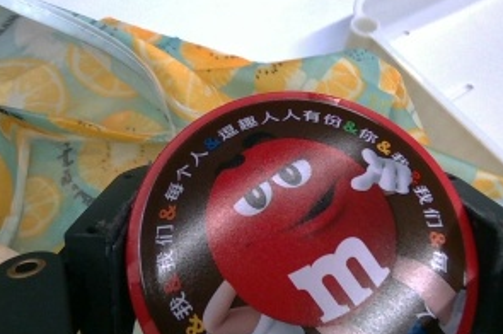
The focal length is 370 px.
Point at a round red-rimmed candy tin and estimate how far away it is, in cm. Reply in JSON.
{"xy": [302, 256], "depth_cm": 7.0}
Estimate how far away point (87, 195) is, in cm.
18.7
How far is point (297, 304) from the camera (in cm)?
6.7
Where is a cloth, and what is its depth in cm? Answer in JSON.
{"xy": [46, 97], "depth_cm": 18.6}
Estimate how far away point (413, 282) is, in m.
0.069
